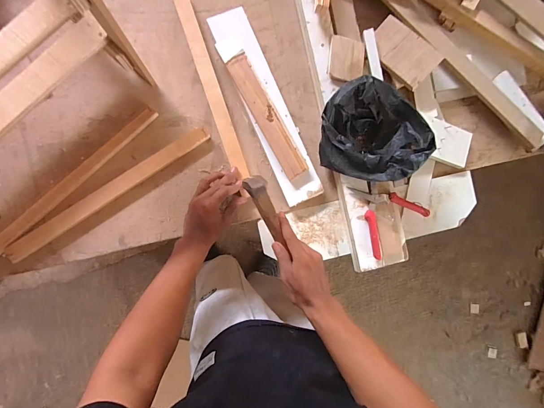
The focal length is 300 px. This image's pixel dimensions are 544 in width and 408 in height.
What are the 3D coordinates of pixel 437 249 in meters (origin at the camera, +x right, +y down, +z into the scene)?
(0.807, 0.220, 1.448)

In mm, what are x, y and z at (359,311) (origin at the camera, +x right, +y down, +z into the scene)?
(405, 498, 1382)

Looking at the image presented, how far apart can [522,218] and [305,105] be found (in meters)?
1.46

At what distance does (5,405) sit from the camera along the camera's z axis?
3.875 feet

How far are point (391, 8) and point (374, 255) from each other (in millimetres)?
514

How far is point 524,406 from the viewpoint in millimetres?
1488

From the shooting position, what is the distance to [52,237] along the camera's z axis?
0.56m

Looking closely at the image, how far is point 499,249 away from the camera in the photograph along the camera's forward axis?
148.2 cm

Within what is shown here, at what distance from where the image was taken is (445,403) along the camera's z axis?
4.689 feet

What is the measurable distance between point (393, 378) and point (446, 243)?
4.094 ft

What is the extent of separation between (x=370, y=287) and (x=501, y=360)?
0.79 m

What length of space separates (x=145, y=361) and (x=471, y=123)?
79.2 cm

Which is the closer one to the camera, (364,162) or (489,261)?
(364,162)

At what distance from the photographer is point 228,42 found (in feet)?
1.95

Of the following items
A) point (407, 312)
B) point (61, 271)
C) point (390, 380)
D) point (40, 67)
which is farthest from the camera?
point (407, 312)

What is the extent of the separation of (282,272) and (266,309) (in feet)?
0.65

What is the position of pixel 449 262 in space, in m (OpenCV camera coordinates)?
(0.871, 0.286, 1.459)

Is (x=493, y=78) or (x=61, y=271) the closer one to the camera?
(x=493, y=78)

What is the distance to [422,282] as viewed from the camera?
4.687 ft

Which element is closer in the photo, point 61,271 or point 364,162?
point 364,162

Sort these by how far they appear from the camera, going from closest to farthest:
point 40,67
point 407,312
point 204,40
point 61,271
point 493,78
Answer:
point 40,67
point 204,40
point 493,78
point 61,271
point 407,312

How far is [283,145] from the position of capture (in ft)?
1.95

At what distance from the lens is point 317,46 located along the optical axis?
23.92 inches
